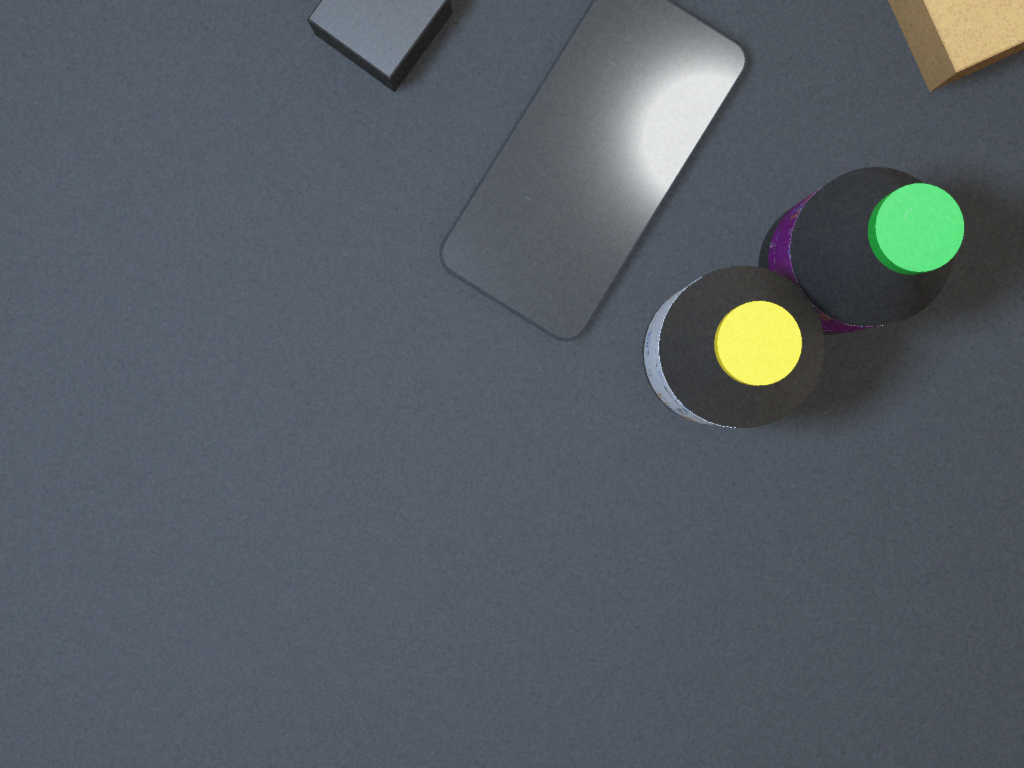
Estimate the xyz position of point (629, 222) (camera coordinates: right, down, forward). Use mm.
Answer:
(51, -70, 1001)

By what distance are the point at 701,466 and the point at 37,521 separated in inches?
11.51

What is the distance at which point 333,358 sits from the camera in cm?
100.9

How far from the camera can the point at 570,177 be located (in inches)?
39.43

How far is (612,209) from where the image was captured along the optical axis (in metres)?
1.002

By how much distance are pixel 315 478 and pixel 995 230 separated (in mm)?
318

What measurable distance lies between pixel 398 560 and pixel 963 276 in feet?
0.911

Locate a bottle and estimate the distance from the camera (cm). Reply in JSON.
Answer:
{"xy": [867, 247], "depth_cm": 80.4}

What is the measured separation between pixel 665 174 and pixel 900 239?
236 millimetres

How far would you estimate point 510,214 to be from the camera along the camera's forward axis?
3.286 feet

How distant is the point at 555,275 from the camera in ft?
3.285

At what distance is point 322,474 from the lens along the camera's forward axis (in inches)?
39.72

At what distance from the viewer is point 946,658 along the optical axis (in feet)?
3.309

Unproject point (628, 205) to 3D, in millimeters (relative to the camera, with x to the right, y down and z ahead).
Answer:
(51, -78, 1002)

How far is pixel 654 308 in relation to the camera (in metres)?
1.009
